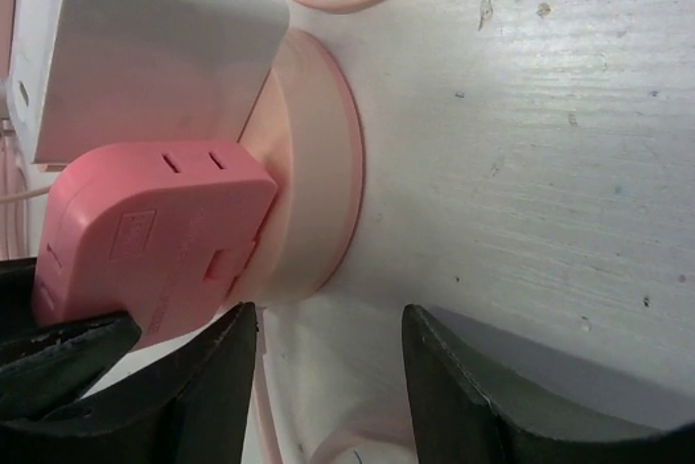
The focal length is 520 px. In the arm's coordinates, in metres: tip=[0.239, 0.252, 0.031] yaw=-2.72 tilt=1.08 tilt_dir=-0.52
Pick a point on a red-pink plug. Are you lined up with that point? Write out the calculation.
Red-pink plug: pixel (153, 224)
Where the gripper would land, going straight down: (376, 308)
Gap right in the image ≈ -0.005 m
Gap up in the image ≈ 0.028 m
Image right, in the arm's axes = (cos(yaw), sin(yaw)) = (cos(-2.72), sin(-2.72)) = (-0.912, -0.409)
Image up, in the arm's axes = (-sin(yaw), cos(yaw)) = (0.409, -0.912)
Move = gap right × image right + gap up × image up = -0.005 × (-0.912, -0.409) + 0.028 × (0.409, -0.912) = (0.016, -0.023) m
Goal = tip + move = (0.239, 0.252) + (0.016, -0.023) = (0.255, 0.229) m
Distance to move = √(0.016² + (-0.023)²) = 0.028 m
Lined up (within 0.02 m)? 0.028 ≥ 0.02, so no
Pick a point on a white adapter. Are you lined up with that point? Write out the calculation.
White adapter: pixel (147, 38)
Where the gripper would land, going straight down: (376, 308)
Gap right in the image ≈ -0.005 m
Gap up in the image ≈ 0.069 m
Image right, in the arm's axes = (cos(yaw), sin(yaw)) = (cos(-2.72), sin(-2.72)) = (-0.912, -0.409)
Image up, in the arm's axes = (-sin(yaw), cos(yaw)) = (0.409, -0.912)
Move = gap right × image right + gap up × image up = -0.005 × (-0.912, -0.409) + 0.069 × (0.409, -0.912) = (0.033, -0.061) m
Goal = tip + move = (0.239, 0.252) + (0.033, -0.061) = (0.272, 0.191) m
Distance to move = √(0.033² + (-0.061)²) = 0.069 m
Lined up (within 0.02 m)? 0.069 ≥ 0.02, so no
